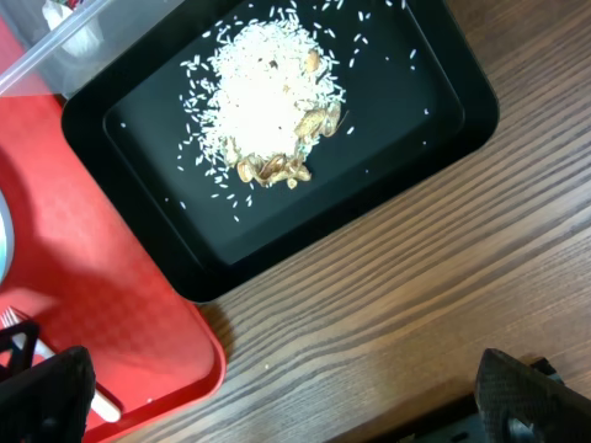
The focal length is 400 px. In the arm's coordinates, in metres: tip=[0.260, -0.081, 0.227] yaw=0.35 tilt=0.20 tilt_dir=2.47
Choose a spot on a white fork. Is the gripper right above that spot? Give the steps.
White fork: at (104, 406)
Where the gripper would land: (317, 191)
Gap right in the image ≈ -0.213 m
Gap up in the image ≈ -0.232 m
Image right, in the arm's axes = (cos(yaw), sin(yaw)) = (cos(0.35), sin(0.35)) = (0.939, 0.343)
Image up, in the arm's axes = (-sin(yaw), cos(yaw)) = (-0.343, 0.939)
Move = gap right × image right + gap up × image up = -0.213 × (0.939, 0.343) + (-0.232) × (-0.343, 0.939) = (-0.120, -0.291) m
New position = tip + move = (0.260, -0.081) + (-0.120, -0.291) = (0.140, -0.372) m
Length of the move = √((-0.120)² + (-0.291)²) = 0.315 m
Lined up (within 0.02 m)? 0.315 ≥ 0.02, so no
